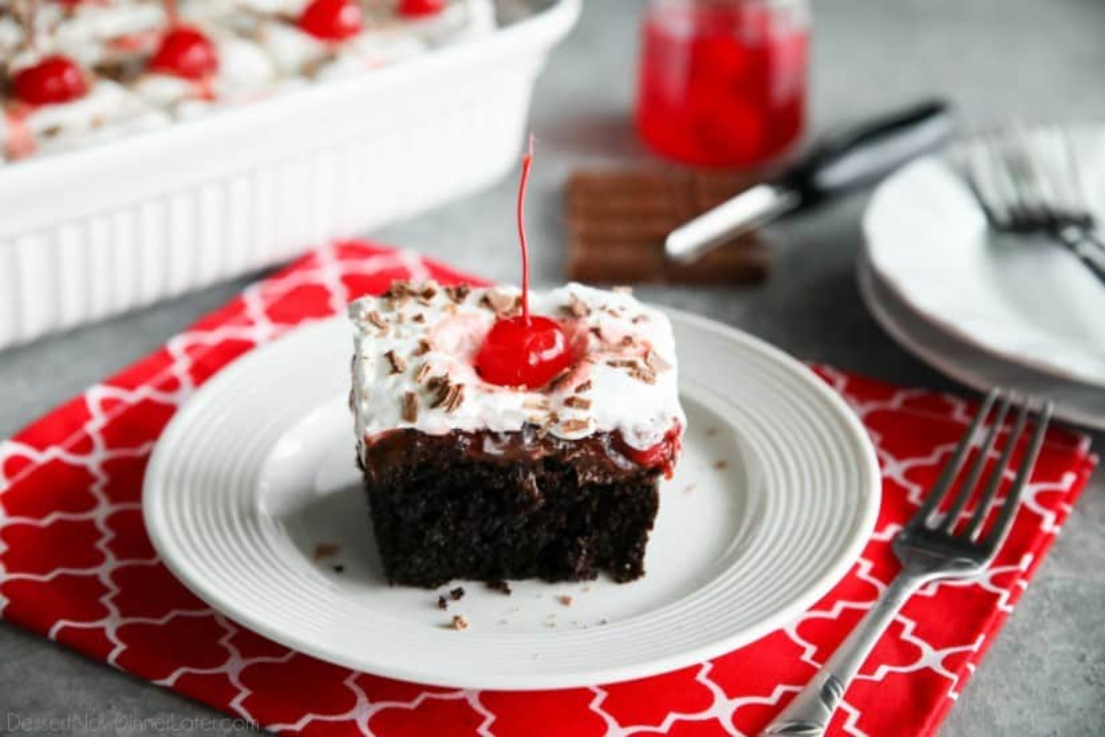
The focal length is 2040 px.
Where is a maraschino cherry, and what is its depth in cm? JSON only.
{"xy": [524, 332], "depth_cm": 52.4}
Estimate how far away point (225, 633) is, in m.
0.52
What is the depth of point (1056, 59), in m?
0.90
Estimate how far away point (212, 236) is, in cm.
64.9
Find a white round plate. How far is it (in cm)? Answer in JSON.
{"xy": [699, 555], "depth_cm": 53.5}
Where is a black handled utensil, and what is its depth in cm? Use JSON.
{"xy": [820, 174], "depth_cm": 73.3}
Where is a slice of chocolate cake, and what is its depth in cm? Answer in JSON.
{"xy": [516, 436], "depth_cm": 51.1}
